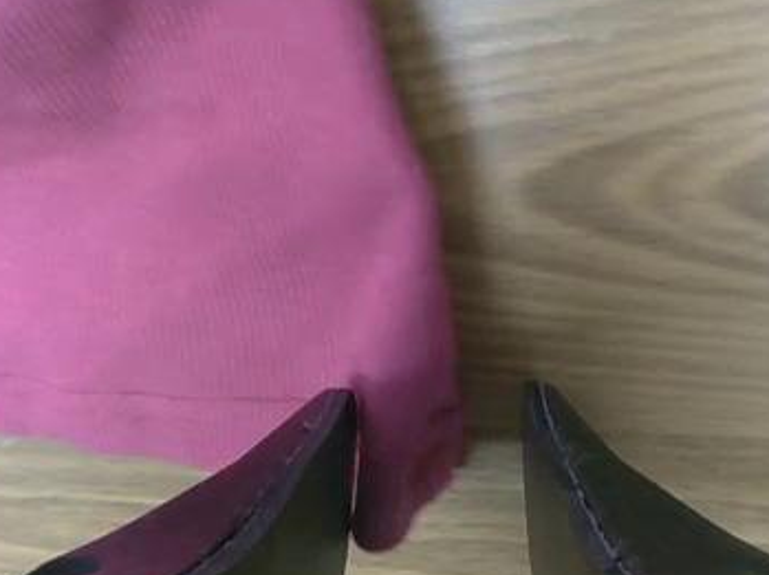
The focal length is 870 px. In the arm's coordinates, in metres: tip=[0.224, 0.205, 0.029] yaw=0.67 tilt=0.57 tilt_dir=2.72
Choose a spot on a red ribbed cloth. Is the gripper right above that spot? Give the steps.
Red ribbed cloth: at (98, 199)
Going straight down, the gripper lands at: (436, 407)
Gap right in the picture ≈ -0.064 m
Gap up in the picture ≈ 0.032 m
Picture right, in the arm's axes = (cos(yaw), sin(yaw)) = (cos(0.67), sin(0.67)) = (0.784, 0.621)
Picture up, in the arm's axes = (-sin(yaw), cos(yaw)) = (-0.621, 0.784)
Move = gap right * picture right + gap up * picture up = -0.064 * (0.784, 0.621) + 0.032 * (-0.621, 0.784) = (-0.070, -0.015) m
Target = tip + move = (0.224, 0.205) + (-0.070, -0.015) = (0.154, 0.190) m
Distance to move = sqrt((-0.070)^2 + (-0.015)^2) = 0.072 m
Lined up (within 0.02 m)? 0.072 >= 0.02, so no
